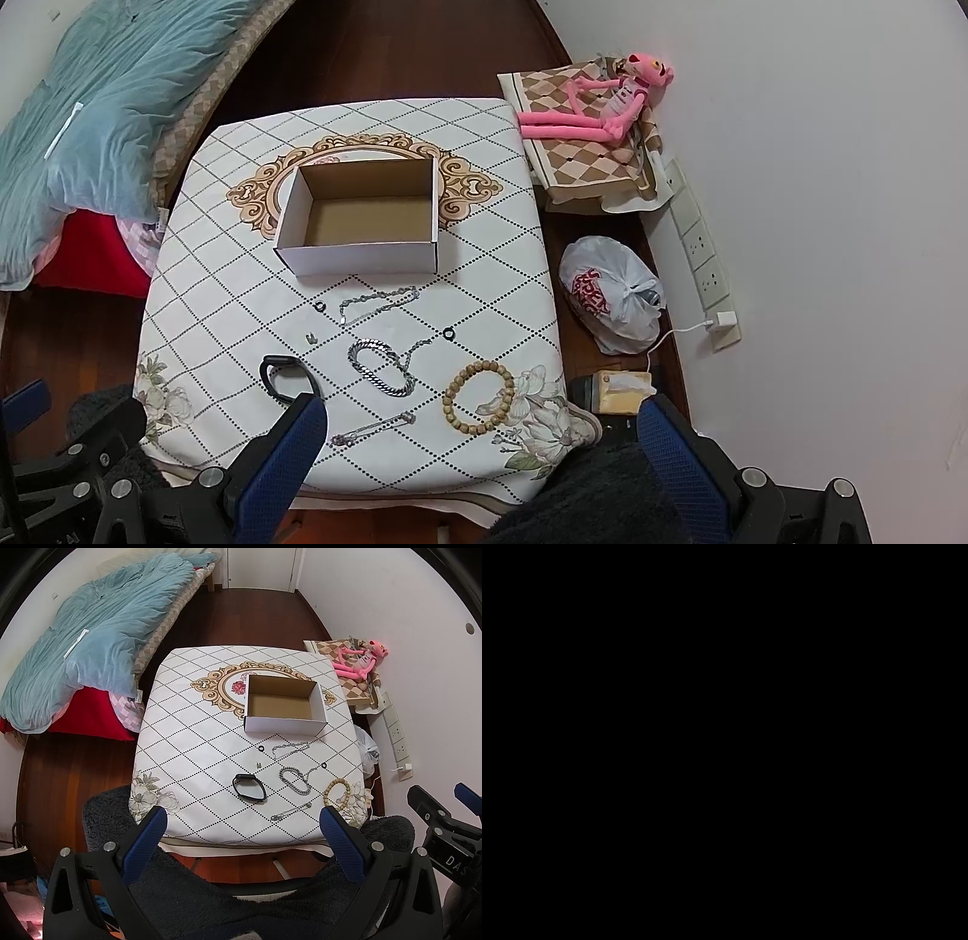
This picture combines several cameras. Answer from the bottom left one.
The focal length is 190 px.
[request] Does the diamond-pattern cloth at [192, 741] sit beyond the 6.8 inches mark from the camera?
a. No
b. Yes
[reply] b
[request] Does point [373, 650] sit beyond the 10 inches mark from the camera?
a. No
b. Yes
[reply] b
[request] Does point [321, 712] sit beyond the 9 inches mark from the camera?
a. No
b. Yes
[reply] b
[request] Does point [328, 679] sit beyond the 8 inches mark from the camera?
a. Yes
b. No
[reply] a
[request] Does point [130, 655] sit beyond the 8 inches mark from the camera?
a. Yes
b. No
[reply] a
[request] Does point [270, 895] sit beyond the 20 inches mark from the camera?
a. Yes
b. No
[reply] b
